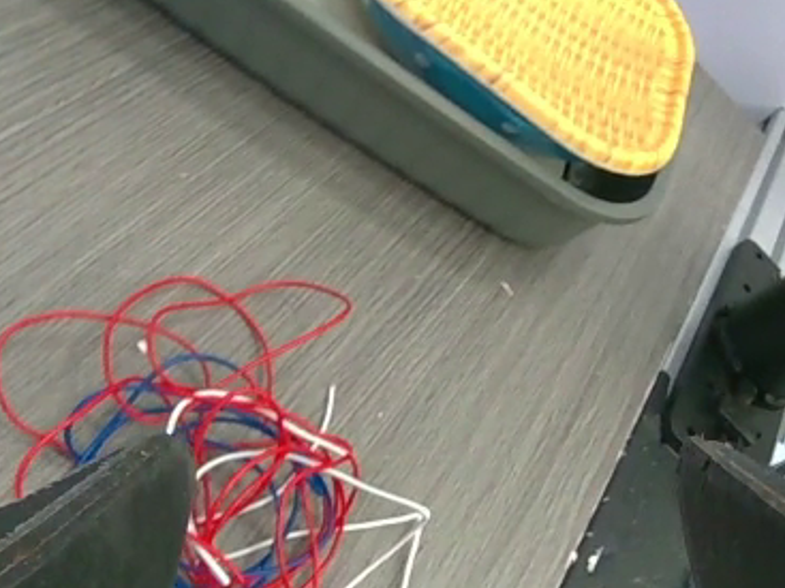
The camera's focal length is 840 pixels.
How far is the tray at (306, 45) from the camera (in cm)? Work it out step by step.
Physical span ≈ 5.2 cm
Edges: (290, 99), (347, 1)
Span in pixels = √((347 − 290)² + (99 − 1)²) = 113 px
Distance = focal length × physical span / span in pixels = 840 × 5.2 / 113 = 38.7 cm
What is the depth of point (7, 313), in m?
0.279
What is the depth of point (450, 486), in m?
0.350
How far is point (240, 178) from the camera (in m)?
0.359
